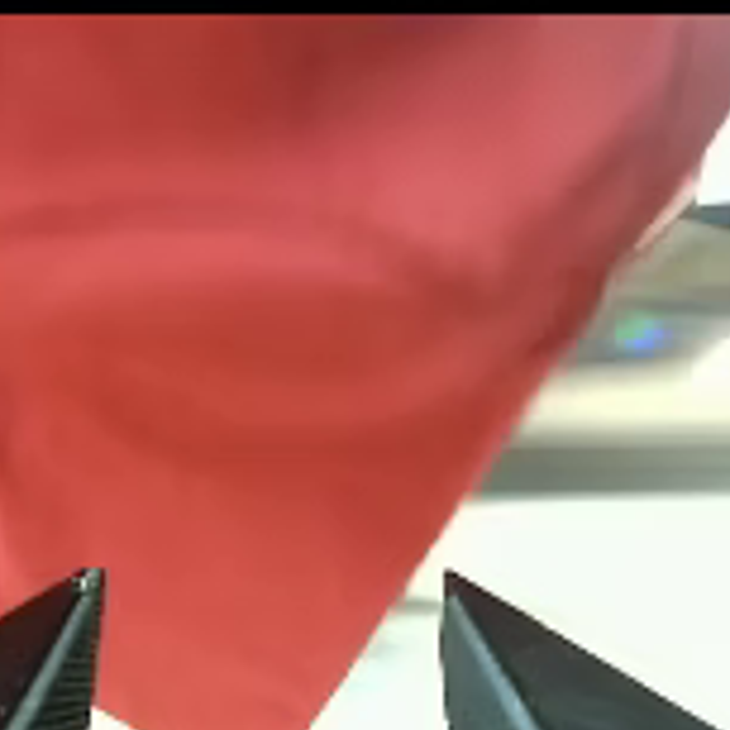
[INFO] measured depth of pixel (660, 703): 12.1 centimeters.
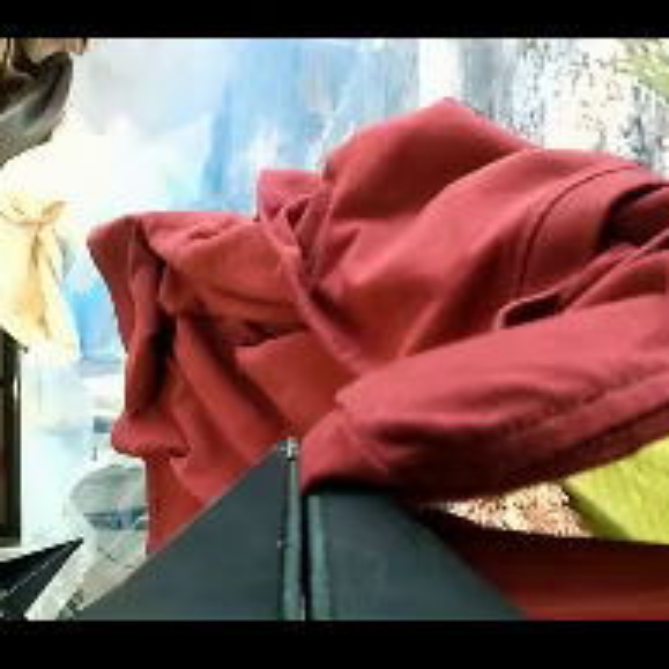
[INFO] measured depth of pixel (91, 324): 82.8 centimeters.
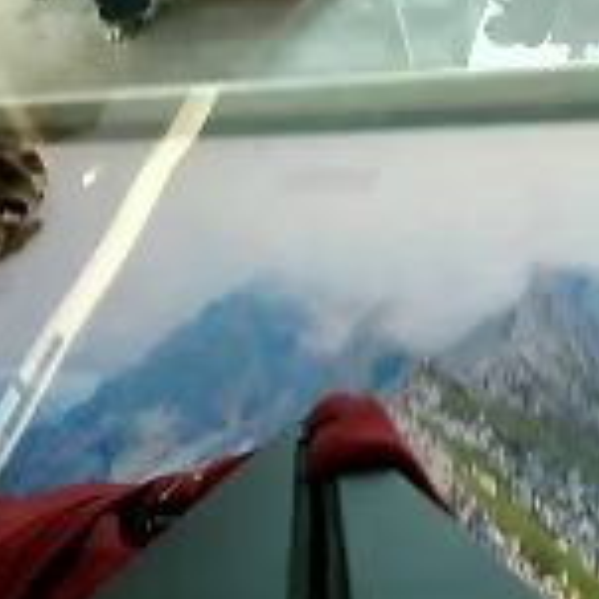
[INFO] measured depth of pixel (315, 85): 113.6 centimeters.
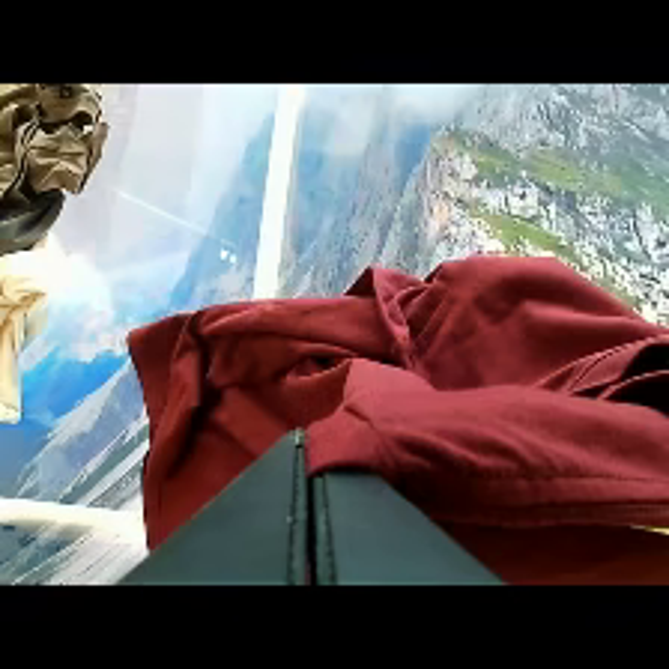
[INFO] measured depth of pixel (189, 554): 10.3 centimeters.
